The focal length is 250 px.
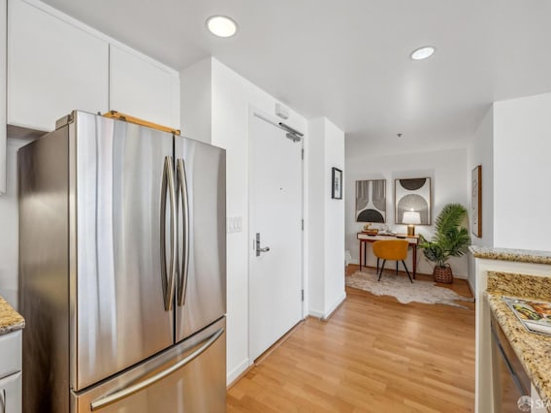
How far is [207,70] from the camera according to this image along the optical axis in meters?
1.75

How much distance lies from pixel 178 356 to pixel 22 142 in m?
1.37

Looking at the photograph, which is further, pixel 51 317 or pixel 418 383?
pixel 418 383

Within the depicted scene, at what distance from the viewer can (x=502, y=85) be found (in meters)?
2.17

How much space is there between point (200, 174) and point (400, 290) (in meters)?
3.79

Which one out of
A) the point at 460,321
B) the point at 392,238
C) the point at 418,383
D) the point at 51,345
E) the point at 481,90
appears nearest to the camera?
the point at 51,345

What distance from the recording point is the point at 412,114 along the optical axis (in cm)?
290

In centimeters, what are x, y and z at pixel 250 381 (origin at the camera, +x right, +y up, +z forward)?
(-19, -132, 191)

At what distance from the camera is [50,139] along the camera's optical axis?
40.6 inches

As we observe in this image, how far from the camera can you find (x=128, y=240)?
40.3 inches

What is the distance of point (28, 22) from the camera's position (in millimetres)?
1174

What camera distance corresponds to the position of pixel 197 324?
51.1 inches

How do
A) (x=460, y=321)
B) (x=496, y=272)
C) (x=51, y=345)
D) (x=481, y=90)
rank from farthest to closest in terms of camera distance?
1. (x=460, y=321)
2. (x=481, y=90)
3. (x=496, y=272)
4. (x=51, y=345)

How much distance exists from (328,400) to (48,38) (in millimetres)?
2650

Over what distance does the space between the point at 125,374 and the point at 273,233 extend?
61.1 inches

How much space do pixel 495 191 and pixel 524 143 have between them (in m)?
0.47

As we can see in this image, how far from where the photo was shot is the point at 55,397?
981 mm

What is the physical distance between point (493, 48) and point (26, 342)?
316 centimetres

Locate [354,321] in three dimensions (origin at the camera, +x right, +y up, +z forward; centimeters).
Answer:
(90, -131, 291)

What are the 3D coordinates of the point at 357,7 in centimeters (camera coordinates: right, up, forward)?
(42, 102, 130)

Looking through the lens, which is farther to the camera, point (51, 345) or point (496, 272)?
point (496, 272)

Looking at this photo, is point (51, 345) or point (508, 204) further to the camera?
point (508, 204)

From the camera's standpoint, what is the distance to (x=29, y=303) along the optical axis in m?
1.19
